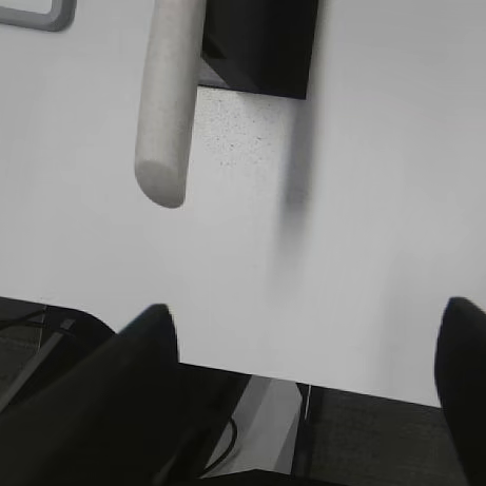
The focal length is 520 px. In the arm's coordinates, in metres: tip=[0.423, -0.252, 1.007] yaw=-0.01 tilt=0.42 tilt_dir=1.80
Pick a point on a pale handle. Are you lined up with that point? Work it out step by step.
Pale handle: at (168, 100)
Spot straight below the gripper: (338, 263)
Error right in the image ~ -0.059 m
Error up in the image ~ 0.073 m
Image right, in the arm's axes = (cos(yaw), sin(yaw)) = (cos(-0.01), sin(-0.01)) = (1.000, -0.010)
Image up, in the arm's axes = (-sin(yaw), cos(yaw)) = (0.010, 1.000)
Move = error right * image right + error up * image up = -0.059 * (1.000, -0.010) + 0.073 * (0.010, 1.000) = (-0.058, 0.074) m
New position = tip + move = (0.423, -0.252) + (-0.058, 0.074) = (0.365, -0.178) m
Length of the move = sqrt((-0.058)**2 + 0.074**2) = 0.094 m
Lined up (within 0.02 m)? 0.094 >= 0.02, so no
